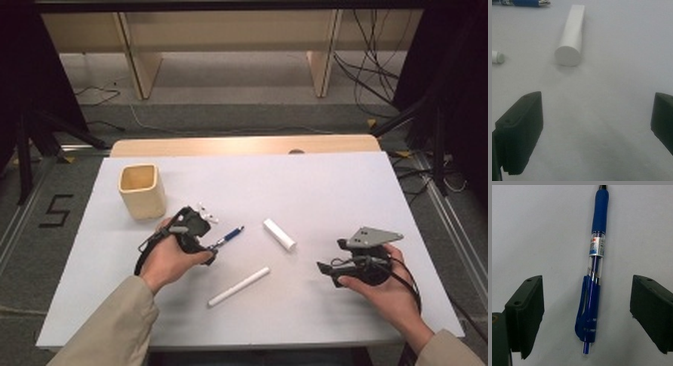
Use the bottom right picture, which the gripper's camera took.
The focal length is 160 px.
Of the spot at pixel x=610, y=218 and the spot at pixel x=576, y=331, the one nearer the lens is the spot at pixel x=576, y=331.
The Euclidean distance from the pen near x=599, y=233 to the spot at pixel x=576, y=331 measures 3.2 inches.
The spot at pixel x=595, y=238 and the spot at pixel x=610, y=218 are 1.2 inches apart.
